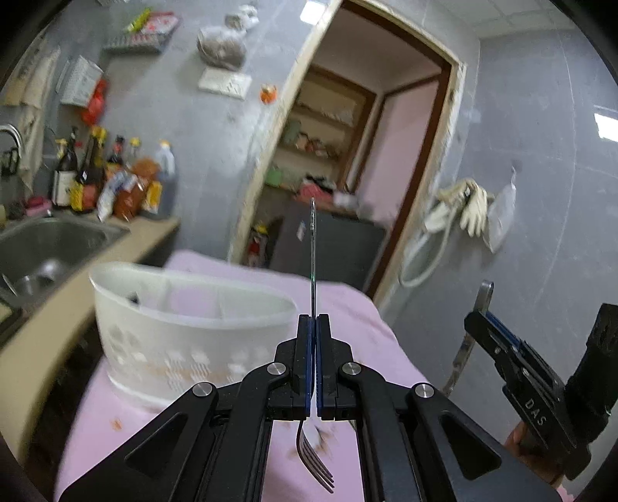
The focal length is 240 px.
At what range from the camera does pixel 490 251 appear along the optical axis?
2.340ft

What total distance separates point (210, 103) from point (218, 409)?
85.0 cm

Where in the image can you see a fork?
[314,455]

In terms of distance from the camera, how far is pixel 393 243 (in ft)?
3.63

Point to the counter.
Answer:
(77, 278)

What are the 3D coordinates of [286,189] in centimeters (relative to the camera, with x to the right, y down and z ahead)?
(-20.5, -61.9, 200.8)

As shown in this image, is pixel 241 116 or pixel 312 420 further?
pixel 241 116

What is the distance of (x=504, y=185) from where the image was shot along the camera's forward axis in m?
0.67

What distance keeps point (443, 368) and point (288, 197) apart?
5.965 feet

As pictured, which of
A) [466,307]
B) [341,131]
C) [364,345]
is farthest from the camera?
[341,131]

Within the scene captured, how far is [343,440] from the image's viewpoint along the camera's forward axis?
0.21 metres

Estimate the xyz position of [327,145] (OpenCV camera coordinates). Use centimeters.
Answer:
(16.4, -107.9, 202.8)

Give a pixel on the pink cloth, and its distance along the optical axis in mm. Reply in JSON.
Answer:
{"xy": [355, 316], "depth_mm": 495}

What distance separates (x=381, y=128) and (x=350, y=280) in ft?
4.37

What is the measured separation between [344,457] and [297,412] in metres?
0.21

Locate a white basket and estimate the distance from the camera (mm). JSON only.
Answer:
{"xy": [184, 335], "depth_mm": 147}

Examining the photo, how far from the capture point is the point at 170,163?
598 millimetres

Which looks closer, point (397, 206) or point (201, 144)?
point (201, 144)

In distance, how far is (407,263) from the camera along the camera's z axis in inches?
39.69

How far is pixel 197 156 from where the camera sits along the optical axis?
0.68 m

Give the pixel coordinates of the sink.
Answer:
[49, 240]

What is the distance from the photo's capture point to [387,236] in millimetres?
1428
